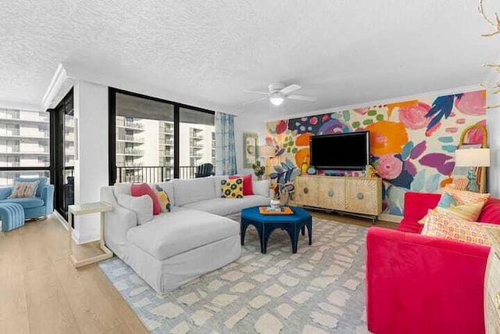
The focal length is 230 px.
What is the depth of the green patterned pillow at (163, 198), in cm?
300.8
